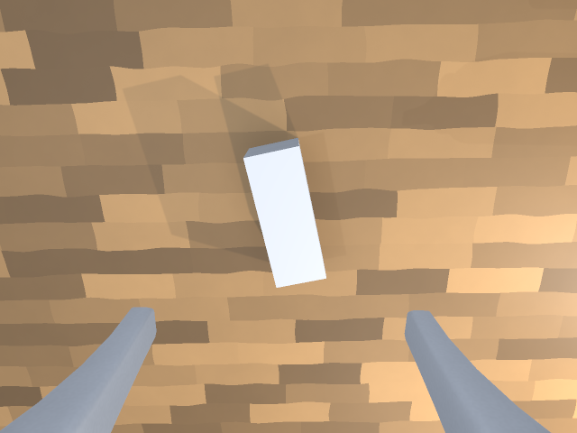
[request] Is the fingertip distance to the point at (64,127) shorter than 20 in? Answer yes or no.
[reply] Yes
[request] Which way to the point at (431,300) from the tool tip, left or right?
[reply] right
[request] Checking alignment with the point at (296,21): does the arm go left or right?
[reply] right
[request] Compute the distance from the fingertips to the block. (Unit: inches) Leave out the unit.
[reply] 9.1
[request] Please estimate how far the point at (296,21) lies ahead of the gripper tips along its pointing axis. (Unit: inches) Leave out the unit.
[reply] 10.9
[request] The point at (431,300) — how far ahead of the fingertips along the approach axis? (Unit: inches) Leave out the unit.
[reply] 10.7
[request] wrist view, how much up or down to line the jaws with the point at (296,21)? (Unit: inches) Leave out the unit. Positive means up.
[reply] 4.4
